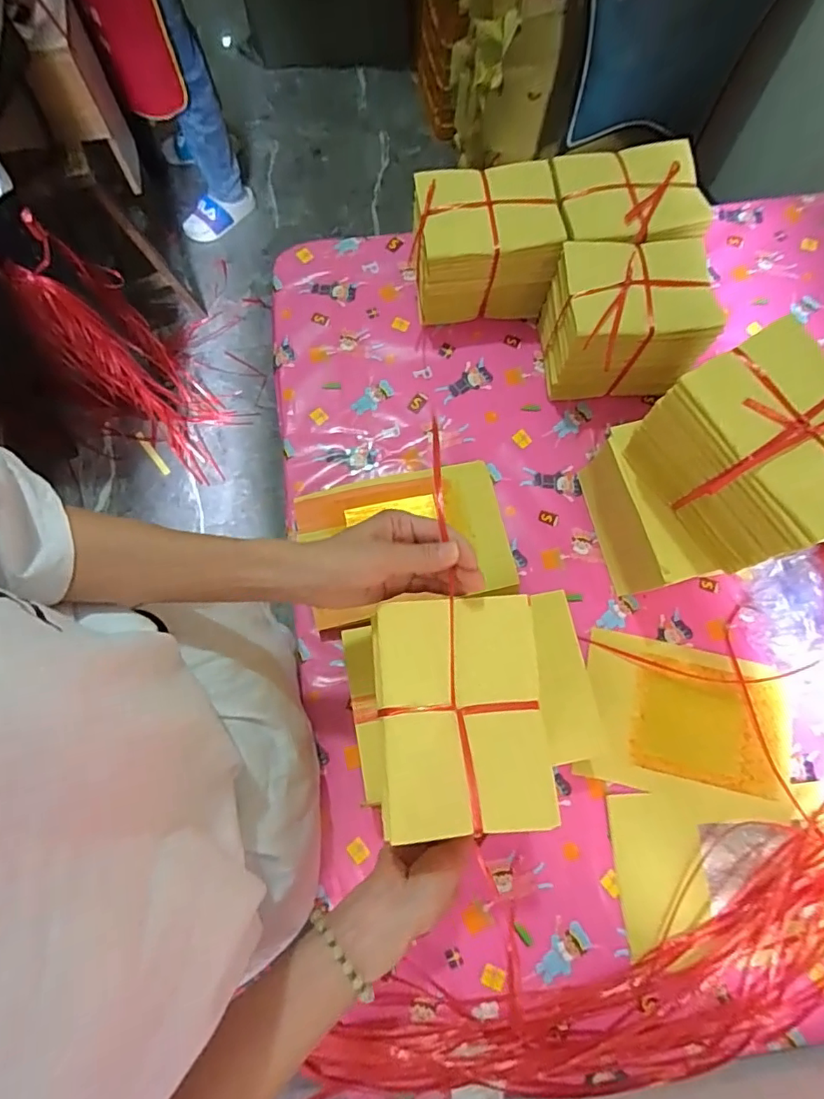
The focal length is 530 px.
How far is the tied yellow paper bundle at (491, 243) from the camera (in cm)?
67.3
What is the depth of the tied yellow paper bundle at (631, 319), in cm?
64.6
